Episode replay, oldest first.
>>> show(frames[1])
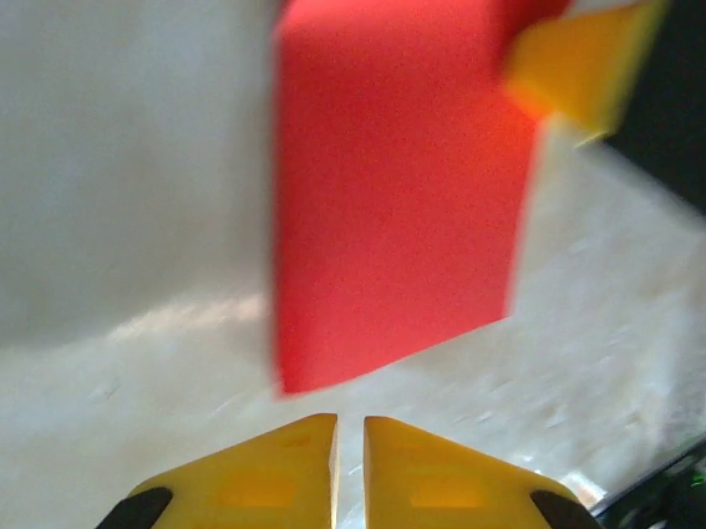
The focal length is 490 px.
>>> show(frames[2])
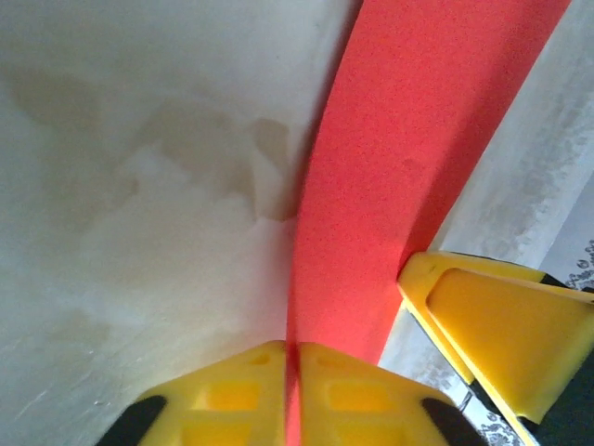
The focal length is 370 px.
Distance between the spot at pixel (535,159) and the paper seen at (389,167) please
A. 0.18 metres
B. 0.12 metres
A
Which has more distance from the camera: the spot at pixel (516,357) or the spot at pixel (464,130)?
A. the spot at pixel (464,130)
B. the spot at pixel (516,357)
A
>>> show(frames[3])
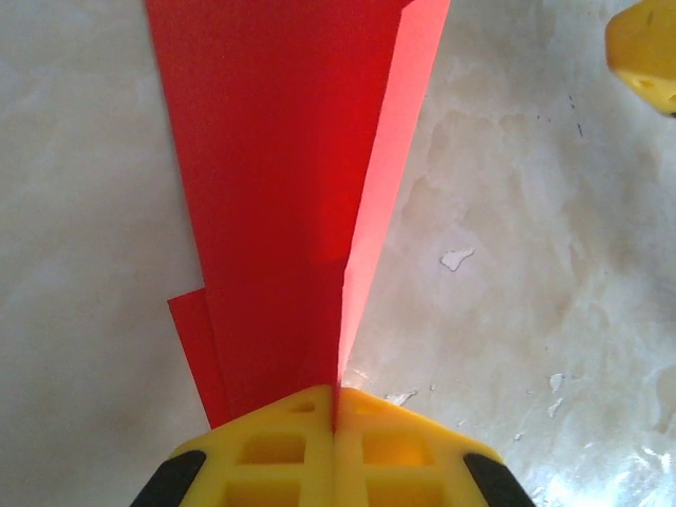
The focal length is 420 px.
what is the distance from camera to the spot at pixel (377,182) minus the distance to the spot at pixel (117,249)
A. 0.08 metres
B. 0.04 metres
B
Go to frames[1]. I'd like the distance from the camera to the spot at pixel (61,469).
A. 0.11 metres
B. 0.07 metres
A
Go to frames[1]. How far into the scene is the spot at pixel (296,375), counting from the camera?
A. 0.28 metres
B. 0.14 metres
B
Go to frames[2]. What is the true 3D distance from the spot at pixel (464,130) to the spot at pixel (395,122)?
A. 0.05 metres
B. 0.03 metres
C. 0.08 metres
A
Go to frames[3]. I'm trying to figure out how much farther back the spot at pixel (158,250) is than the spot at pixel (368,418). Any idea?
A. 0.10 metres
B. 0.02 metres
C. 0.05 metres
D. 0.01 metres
B
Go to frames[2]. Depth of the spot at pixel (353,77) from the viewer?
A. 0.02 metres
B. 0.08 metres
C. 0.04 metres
B
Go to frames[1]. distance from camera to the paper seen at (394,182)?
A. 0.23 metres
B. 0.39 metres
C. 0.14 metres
C
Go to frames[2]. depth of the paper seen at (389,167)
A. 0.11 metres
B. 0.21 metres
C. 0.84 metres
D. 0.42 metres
A
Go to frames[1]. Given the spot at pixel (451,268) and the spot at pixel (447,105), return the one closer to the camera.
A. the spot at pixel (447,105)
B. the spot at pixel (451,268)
A
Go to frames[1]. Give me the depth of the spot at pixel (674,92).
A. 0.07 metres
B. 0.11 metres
B
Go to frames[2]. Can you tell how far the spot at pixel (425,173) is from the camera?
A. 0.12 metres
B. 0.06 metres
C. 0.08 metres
A
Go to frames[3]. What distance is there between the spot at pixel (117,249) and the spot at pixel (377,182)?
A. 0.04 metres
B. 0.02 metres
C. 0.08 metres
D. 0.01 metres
C
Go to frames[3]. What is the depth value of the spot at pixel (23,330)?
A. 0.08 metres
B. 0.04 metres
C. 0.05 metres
A
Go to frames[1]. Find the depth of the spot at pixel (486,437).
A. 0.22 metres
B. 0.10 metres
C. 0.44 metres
A
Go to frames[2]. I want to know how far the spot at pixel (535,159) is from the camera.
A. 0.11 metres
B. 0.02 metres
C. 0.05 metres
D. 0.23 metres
D
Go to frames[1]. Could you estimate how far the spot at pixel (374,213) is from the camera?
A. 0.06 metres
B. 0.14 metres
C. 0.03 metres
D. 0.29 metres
B
